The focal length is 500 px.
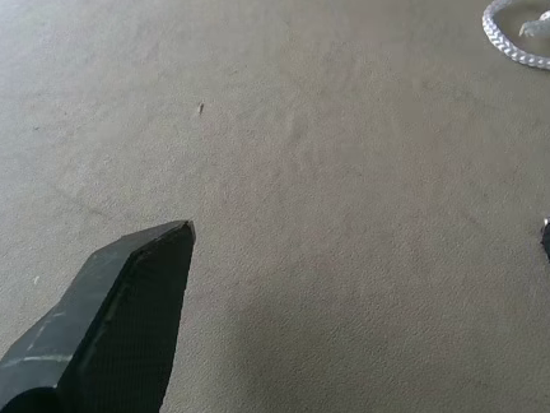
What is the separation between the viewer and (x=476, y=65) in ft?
0.45

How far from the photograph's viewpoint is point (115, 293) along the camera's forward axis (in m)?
0.07

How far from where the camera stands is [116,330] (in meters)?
0.07

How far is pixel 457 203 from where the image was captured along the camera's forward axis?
0.370 ft

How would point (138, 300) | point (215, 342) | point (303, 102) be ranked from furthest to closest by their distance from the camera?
point (303, 102) → point (215, 342) → point (138, 300)

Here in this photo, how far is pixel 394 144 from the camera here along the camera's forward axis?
0.414ft

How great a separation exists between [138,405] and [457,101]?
10.7 centimetres

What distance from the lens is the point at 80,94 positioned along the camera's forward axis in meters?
0.16

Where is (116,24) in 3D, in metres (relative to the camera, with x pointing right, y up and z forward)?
(-0.053, 0.062, 0.174)

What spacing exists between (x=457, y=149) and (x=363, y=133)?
0.080ft

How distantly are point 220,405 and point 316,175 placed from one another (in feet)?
0.19

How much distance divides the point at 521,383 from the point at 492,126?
0.214 feet

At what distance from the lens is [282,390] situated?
9.5cm

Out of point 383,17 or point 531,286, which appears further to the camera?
point 383,17

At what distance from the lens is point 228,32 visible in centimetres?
16.3

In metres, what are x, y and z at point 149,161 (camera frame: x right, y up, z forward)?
(-0.033, 0.012, 0.136)

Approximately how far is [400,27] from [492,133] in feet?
0.16

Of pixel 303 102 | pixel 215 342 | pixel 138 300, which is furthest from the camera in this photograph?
pixel 303 102

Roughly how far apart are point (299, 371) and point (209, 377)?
0.057 ft

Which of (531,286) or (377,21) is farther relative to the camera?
(377,21)

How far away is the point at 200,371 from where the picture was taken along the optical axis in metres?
0.10

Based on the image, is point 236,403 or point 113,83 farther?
point 113,83

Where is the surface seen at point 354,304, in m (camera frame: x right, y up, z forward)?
(0.017, -0.020, 0.103)
